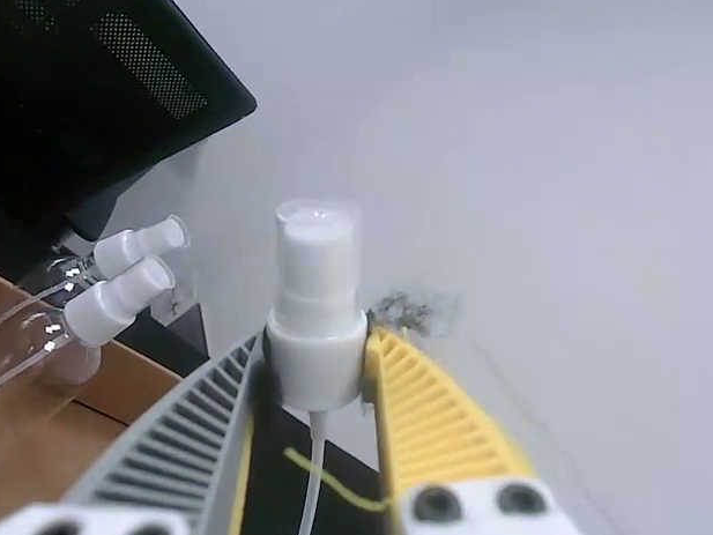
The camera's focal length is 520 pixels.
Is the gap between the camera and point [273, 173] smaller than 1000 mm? no
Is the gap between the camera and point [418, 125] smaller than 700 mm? no
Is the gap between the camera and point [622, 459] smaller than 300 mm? no
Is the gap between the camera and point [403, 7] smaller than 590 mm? no
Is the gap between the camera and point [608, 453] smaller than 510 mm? no
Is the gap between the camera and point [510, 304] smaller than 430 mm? no
